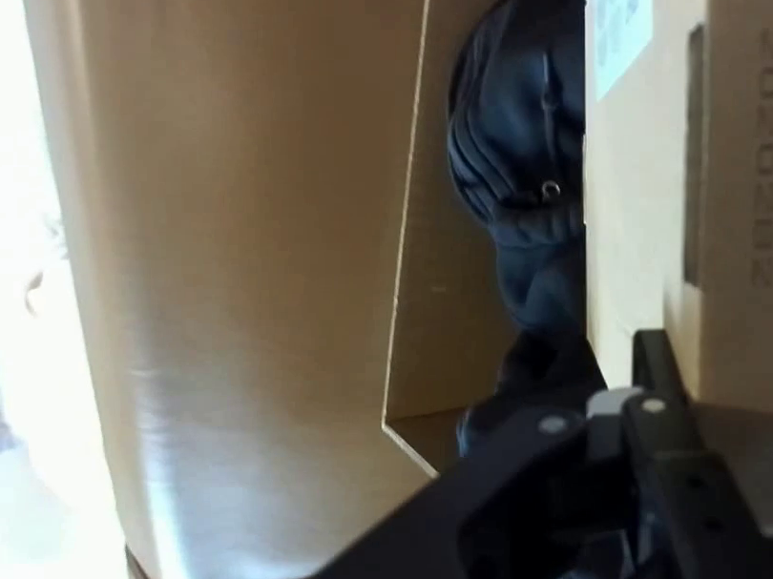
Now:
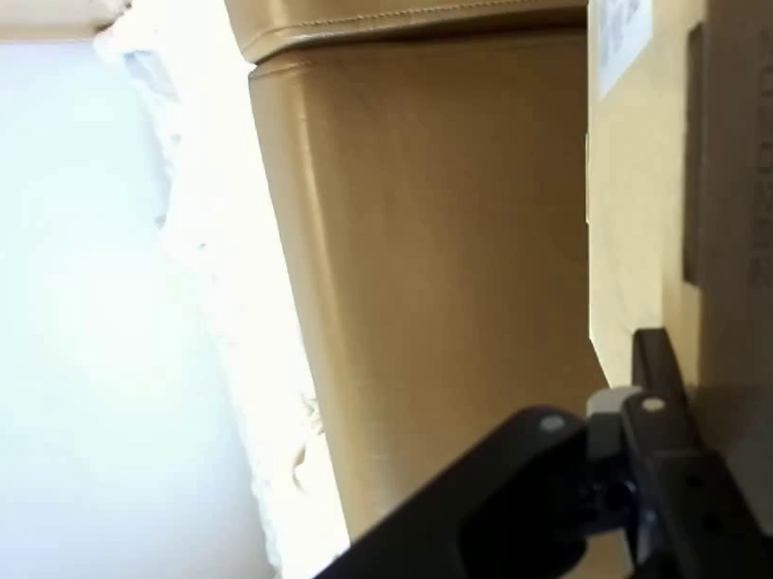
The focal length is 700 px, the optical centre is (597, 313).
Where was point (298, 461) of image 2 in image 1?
[32, 286]
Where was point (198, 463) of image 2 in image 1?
out of view
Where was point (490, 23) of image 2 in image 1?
out of view
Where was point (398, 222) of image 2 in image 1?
[173, 40]
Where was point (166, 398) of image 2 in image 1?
out of view
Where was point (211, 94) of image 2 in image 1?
out of view
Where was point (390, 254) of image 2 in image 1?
[160, 71]
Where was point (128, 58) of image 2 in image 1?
out of view
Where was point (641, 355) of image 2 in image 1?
on the gripper
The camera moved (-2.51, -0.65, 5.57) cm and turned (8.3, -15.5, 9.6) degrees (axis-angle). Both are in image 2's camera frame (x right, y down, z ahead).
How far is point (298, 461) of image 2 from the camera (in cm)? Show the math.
Match in image 1: (32, 286)
Lens distortion: small
With the camera's turn undone = (32, 286) rotated by (-8.3, 15.5, -9.6) degrees = (299, 451)
Disparity in y = 451 - 461 = -10 px
Pixels from centre = 451 - 313 = 138 px
Depth = (focal length * move down - pixels from centre * move ahead) / disparity = (700 * (-0.65) - 138 * 5.57) / (-10) = (-455 - 768.66) / (-10) = -1223.66 / (-10) = 122.4 cm
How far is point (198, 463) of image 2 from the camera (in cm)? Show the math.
Match in image 1: out of view, so can't triangulate
Depth by eye ~ 186.7 cm
